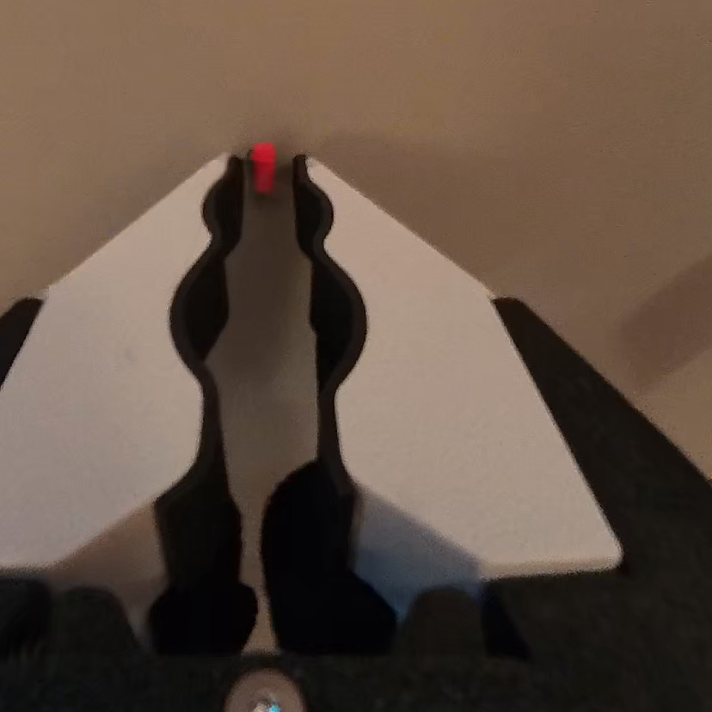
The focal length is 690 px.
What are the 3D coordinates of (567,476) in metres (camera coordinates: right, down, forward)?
(0.021, 0.011, 0.077)

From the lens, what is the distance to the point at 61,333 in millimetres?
87

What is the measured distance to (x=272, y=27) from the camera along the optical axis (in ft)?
0.434

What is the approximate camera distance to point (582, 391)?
3.40 inches

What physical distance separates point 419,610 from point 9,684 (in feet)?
0.108

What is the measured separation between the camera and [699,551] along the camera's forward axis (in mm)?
72

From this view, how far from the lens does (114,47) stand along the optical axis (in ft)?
0.415

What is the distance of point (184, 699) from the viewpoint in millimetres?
54

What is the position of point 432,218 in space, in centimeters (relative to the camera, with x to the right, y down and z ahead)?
(1.8, -3.4, 16.6)

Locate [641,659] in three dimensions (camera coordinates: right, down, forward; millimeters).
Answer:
(23, 24, 64)

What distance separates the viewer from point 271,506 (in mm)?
201

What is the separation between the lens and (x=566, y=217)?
174mm

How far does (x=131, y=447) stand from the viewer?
0.075m
